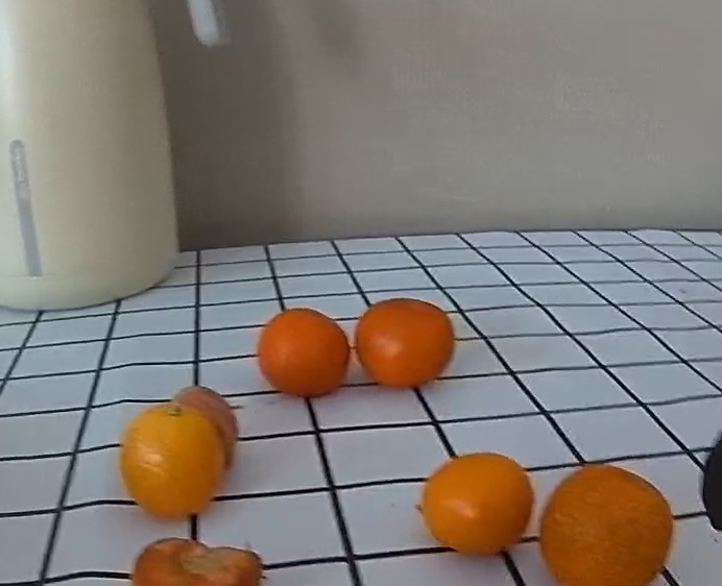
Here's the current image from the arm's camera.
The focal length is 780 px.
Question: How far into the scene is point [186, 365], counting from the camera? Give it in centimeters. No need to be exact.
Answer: 36cm.

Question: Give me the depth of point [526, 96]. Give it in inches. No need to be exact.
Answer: It's roughly 24in from the lens.

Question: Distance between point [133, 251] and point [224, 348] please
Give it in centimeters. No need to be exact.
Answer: I get 11cm.

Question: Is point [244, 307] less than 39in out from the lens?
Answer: yes

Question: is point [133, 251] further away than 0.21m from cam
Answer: yes

